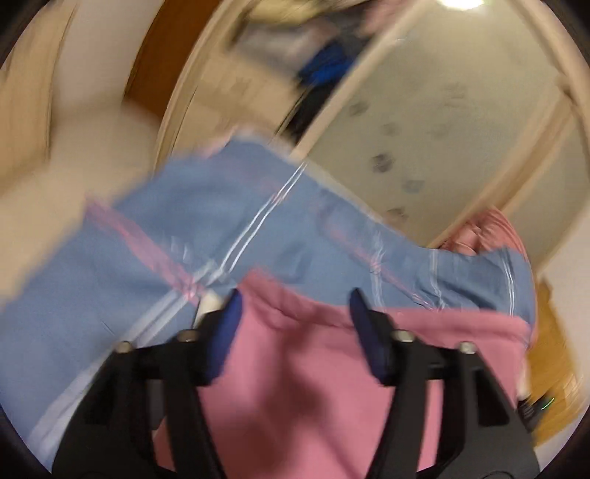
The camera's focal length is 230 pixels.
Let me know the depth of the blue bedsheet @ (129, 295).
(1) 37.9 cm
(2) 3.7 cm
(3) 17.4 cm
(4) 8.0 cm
3
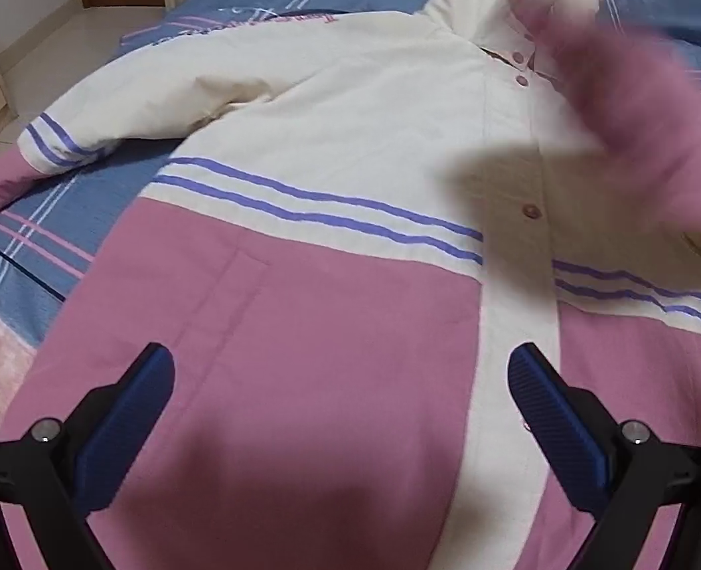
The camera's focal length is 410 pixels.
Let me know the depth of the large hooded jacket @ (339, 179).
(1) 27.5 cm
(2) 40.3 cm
1
